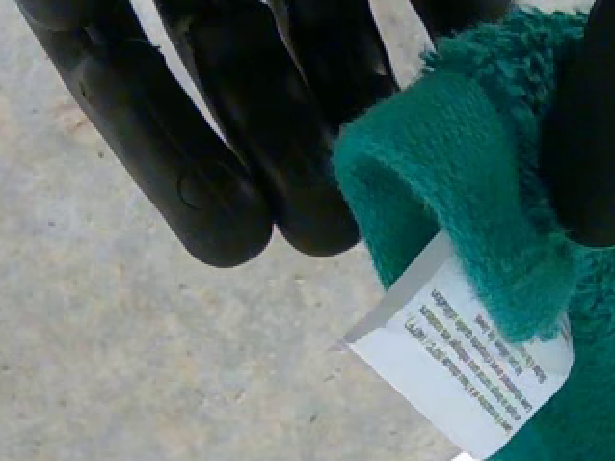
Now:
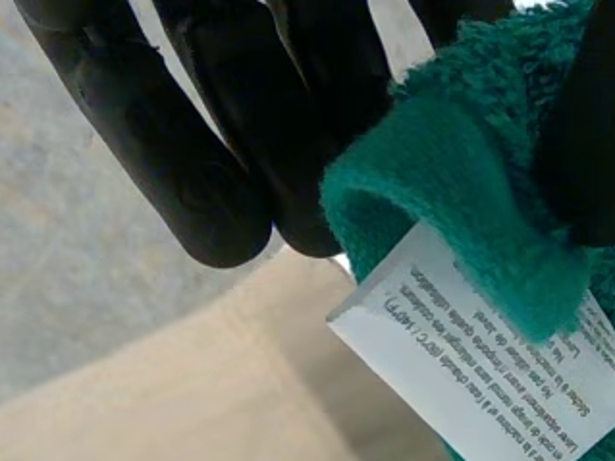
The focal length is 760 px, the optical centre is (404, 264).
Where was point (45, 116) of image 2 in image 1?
[212, 369]
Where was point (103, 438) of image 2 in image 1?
out of view
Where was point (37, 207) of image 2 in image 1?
[181, 438]
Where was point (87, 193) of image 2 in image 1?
[223, 436]
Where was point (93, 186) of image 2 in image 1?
[229, 431]
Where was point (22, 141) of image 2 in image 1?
[189, 384]
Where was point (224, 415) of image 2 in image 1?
out of view
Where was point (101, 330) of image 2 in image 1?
out of view
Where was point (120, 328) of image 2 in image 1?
out of view
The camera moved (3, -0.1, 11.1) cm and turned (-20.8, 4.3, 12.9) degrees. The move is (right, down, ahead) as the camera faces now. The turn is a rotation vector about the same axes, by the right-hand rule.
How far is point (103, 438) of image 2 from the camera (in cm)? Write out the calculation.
In image 1: out of view, so can't triangulate
Depth ≈ 19.6 cm
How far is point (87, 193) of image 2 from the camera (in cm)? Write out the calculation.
In image 1: (223, 436)
Lens distortion: small
Corrected for the turn = (223, 436) rotated by (20.8, -4.3, -12.9) degrees = (179, 202)
Shift in x = 179 − 87 = 92 px
Pixels from centre = 179 − 404 = -225 px
Depth = (focal length × move right − pixels from centre × move ahead) / shift = (760 × 3 − (-225) × 11.1) / 92 = (2280 − (-2497.5)) / 92 = 4777.5 / 92 = 51.9 cm
